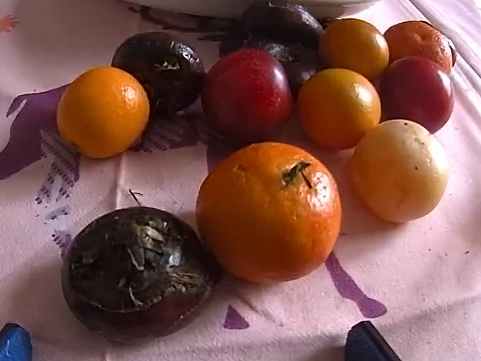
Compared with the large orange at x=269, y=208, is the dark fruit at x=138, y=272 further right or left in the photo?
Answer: left
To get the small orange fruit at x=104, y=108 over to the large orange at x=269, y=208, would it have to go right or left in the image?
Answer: right
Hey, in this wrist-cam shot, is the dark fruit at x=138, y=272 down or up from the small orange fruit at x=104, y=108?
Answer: down
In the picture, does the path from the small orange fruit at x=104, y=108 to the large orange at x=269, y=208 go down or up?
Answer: down
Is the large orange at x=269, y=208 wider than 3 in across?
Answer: no
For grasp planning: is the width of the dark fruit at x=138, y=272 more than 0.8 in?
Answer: yes
